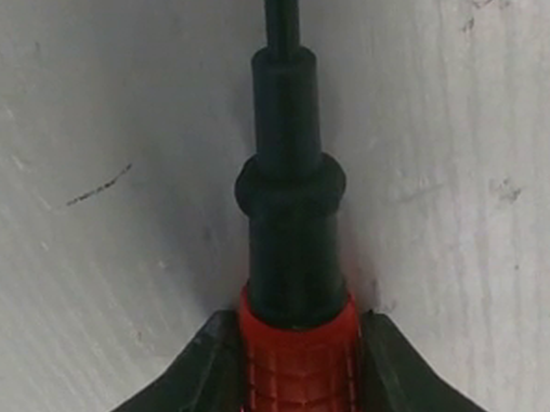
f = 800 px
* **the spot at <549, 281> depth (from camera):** 14.4 cm.
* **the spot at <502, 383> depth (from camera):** 16.3 cm.
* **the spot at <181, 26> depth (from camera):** 11.2 cm.
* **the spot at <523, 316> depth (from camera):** 15.0 cm.
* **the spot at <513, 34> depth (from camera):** 11.2 cm.
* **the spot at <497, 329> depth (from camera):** 15.2 cm.
